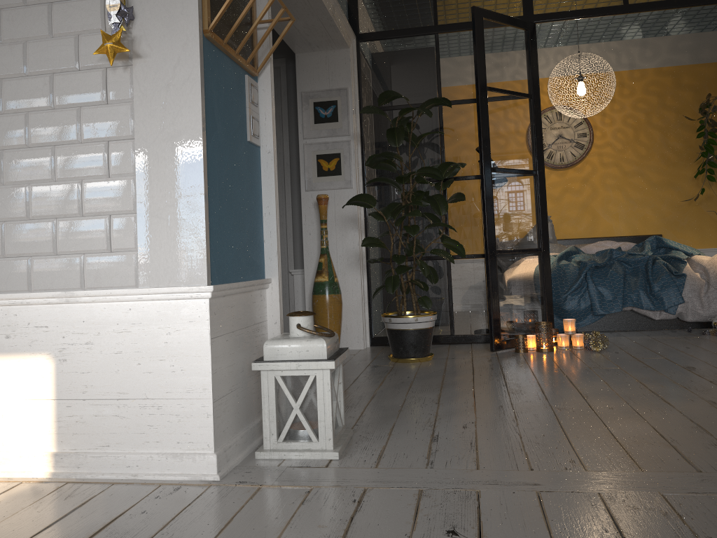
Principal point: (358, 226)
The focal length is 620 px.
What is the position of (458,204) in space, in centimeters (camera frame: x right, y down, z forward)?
(74, -16, 458)

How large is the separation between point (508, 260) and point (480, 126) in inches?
36.2

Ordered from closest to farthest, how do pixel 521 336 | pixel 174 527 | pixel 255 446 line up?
pixel 174 527 < pixel 255 446 < pixel 521 336

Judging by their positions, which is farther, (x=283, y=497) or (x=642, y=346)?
(x=642, y=346)

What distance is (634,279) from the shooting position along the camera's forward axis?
4831 mm

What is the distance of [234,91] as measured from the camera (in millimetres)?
2272

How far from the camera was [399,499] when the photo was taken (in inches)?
66.1

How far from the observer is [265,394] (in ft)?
6.92

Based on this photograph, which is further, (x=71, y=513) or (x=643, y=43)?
(x=643, y=43)

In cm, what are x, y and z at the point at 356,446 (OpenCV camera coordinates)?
(-1, 77, 217)

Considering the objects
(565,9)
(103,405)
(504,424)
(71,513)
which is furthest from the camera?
(565,9)

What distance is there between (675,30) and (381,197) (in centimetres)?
430

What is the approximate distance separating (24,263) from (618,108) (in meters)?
6.51

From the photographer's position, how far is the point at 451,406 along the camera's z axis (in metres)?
2.68

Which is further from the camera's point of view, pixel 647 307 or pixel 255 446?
pixel 647 307

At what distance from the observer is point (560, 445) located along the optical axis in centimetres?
208

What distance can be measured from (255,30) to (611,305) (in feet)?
11.4

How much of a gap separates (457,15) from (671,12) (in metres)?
2.93

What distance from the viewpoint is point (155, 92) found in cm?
198

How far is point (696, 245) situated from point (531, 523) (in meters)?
6.21

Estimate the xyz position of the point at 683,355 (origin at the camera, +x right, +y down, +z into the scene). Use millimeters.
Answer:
(1918, 760, 3653)

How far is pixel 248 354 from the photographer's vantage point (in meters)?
2.26

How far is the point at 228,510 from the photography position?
166 centimetres
